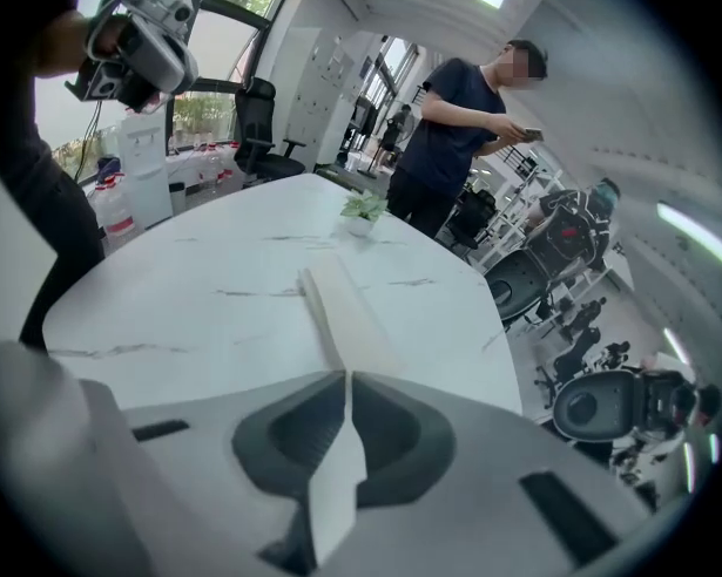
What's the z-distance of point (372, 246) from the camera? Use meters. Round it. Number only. 0.37
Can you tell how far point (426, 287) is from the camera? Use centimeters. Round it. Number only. 36
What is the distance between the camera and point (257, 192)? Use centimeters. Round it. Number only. 32
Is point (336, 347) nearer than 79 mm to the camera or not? no
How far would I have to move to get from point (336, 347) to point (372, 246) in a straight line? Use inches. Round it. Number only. 10
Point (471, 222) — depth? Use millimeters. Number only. 2371
